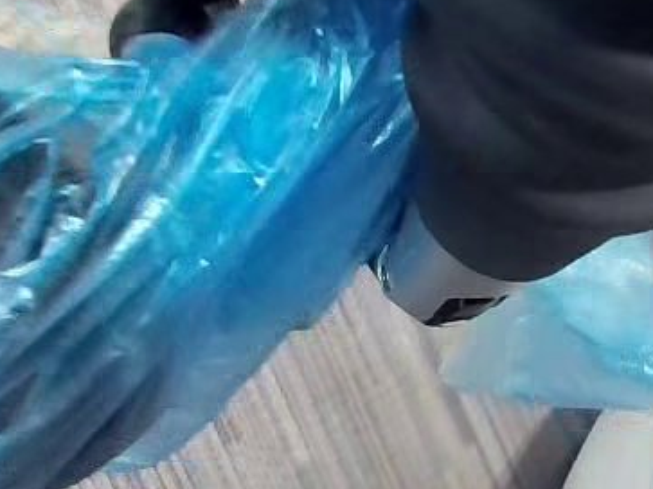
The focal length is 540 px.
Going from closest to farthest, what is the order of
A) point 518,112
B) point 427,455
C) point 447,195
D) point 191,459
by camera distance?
point 518,112 → point 447,195 → point 191,459 → point 427,455

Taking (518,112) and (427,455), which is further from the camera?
(427,455)

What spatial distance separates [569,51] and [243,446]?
2.318ft

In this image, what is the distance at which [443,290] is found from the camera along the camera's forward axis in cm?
9.8

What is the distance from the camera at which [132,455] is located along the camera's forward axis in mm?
116

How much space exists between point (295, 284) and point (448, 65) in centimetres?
5.5

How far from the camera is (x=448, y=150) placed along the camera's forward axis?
7.2 cm

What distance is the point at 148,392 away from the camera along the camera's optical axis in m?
0.10

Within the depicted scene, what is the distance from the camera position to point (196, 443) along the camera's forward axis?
2.188 ft

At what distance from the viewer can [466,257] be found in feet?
0.28

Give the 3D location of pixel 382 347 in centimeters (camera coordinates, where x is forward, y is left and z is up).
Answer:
(82.5, -8.5, -15.6)

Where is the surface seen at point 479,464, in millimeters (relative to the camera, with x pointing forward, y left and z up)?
(875, -250, -362)

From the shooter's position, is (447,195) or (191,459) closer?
(447,195)

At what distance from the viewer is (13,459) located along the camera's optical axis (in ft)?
0.33

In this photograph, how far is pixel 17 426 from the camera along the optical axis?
0.322 ft

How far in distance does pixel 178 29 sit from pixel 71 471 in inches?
3.15

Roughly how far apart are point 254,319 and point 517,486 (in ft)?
3.13

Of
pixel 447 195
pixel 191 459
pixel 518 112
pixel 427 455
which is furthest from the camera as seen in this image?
pixel 427 455

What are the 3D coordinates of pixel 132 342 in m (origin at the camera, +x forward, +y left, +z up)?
(0.097, 0.031, -0.016)

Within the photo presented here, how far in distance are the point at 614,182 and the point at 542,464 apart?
1031 millimetres

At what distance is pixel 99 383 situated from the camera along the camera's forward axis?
0.326ft

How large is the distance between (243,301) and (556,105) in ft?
0.22
